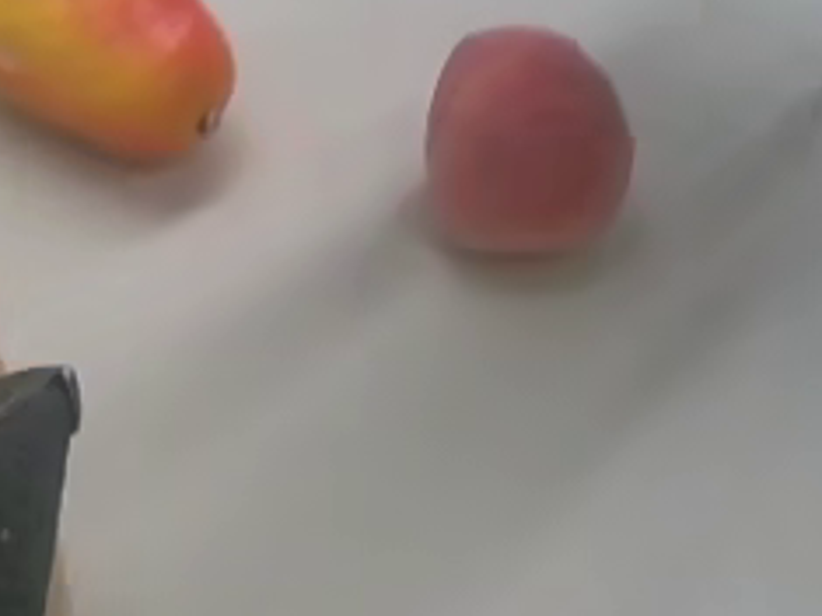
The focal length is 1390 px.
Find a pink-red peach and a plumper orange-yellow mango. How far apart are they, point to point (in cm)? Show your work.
Pink-red peach: at (529, 148), depth ≈ 34.1 cm
Plumper orange-yellow mango: at (71, 26), depth ≈ 37.0 cm
Gap in the image plane ≈ 12.4 cm
Depth gap = 37.0 - 34.1 = 2.9 cm
Straight-line distance = √(gap in the image plane² + depth gap²) = √(12.4² + 2.9²) = 12.7 cm
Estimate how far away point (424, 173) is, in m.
0.385
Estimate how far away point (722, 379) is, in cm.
33.9
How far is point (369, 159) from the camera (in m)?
0.389
